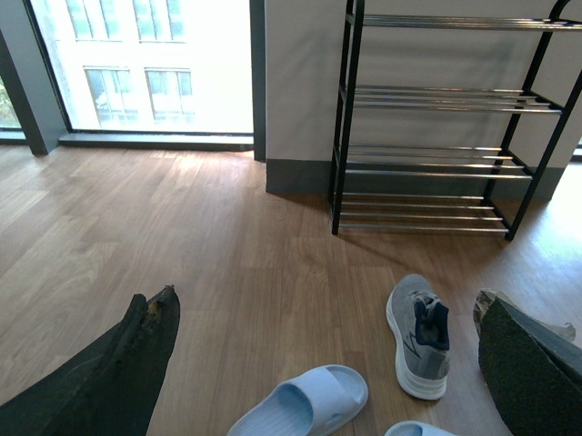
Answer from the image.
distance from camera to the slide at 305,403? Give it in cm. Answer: 52
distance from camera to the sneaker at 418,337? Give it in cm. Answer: 57
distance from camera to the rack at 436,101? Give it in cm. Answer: 93
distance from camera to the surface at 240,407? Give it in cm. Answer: 58
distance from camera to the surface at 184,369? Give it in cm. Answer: 64
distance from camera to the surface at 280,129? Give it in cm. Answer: 105
